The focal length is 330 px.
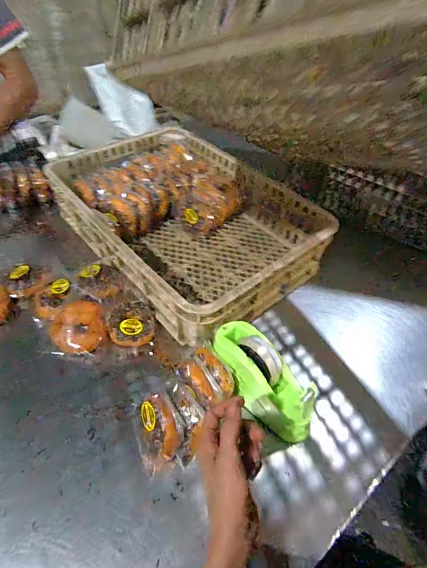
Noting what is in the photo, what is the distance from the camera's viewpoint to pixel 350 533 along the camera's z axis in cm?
47.4

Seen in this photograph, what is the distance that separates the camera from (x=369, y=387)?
61.0 cm

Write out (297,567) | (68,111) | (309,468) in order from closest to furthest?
(297,567) → (309,468) → (68,111)

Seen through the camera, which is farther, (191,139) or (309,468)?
(191,139)

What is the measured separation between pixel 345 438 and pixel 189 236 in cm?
57.2

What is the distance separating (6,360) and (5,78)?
791 mm

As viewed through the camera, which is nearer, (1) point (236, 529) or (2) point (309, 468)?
(1) point (236, 529)

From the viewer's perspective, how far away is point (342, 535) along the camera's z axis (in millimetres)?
470

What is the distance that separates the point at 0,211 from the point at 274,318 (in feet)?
2.54

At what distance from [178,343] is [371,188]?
657 mm

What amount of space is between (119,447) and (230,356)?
223 mm

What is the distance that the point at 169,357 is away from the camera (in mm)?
634

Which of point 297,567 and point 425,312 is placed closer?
point 297,567

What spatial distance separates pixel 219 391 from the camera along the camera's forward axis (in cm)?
50.7

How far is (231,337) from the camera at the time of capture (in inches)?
21.41

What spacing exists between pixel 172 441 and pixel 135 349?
20.6cm

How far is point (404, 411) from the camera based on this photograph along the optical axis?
589 millimetres

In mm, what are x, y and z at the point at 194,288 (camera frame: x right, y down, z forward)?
(-43, 11, 739)

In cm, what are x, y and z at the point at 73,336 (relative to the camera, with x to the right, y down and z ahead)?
(-26.9, 10.1, 63.8)

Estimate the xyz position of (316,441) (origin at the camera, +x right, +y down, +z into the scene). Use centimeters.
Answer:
(17.0, 25.9, 54.6)

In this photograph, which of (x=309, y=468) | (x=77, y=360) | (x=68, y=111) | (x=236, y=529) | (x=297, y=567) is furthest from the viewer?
(x=68, y=111)

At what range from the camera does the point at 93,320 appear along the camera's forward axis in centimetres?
65.3

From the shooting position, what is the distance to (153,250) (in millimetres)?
830
